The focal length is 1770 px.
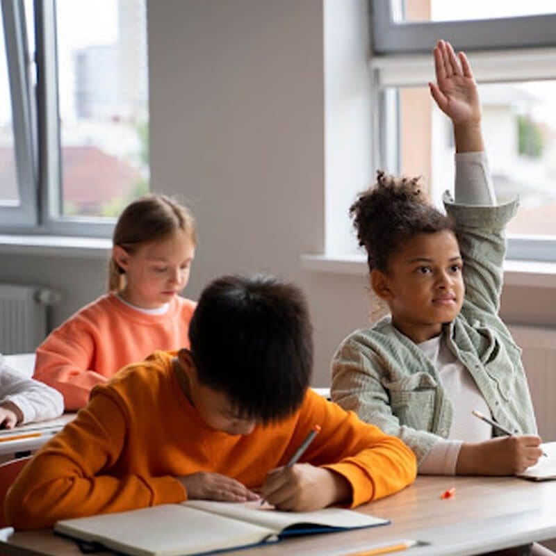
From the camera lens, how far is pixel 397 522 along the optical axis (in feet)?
8.53

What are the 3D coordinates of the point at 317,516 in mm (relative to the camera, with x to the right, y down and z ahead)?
(57, 347, 2573)

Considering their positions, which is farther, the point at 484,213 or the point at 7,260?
the point at 7,260

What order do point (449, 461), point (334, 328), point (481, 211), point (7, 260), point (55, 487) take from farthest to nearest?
point (7, 260), point (334, 328), point (481, 211), point (449, 461), point (55, 487)

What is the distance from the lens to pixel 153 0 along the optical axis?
6.36 metres

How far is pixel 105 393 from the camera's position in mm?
2735

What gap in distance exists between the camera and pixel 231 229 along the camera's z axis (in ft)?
20.1

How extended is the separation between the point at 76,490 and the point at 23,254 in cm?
479

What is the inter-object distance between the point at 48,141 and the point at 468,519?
5337mm

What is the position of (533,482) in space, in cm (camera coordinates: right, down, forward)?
(43, 34, 297)

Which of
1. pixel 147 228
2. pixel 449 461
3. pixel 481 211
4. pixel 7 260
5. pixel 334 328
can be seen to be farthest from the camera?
pixel 7 260

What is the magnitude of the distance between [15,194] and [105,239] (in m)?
0.87

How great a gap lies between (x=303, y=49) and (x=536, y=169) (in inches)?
35.1

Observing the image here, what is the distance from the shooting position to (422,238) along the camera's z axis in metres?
3.44

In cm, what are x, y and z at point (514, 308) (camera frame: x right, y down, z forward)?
(70, 9, 524)

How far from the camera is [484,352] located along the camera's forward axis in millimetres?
3533

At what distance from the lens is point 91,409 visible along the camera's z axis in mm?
2712

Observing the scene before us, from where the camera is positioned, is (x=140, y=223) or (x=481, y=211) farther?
(x=140, y=223)

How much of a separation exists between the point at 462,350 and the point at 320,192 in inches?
92.4

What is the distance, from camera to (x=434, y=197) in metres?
5.78

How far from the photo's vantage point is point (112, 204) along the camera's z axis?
294 inches

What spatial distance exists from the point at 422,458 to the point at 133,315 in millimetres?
1825

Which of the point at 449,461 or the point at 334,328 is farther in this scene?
the point at 334,328
